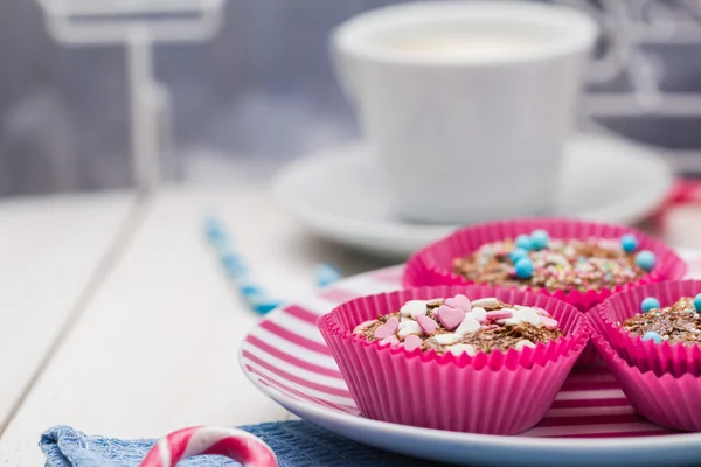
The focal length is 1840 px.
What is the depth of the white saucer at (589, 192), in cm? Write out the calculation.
Opposite edges: (276, 202), (672, 184)
Actual span ≈ 14.5 cm
Apparent span = √((672 − 276)² + (202 − 184)²) = 396 px
Distance from the camera = focal length × actual span / apparent span = 1840 × 14.5 / 396 = 67.4 cm
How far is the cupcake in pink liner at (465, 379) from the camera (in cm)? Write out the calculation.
Opposite edges: (317, 321), (585, 347)
Actual span ≈ 6.5 cm
Apparent span = √((585 − 317)² + (347 − 321)²) = 269 px
Distance from the camera = focal length × actual span / apparent span = 1840 × 6.5 / 269 = 44.5 cm
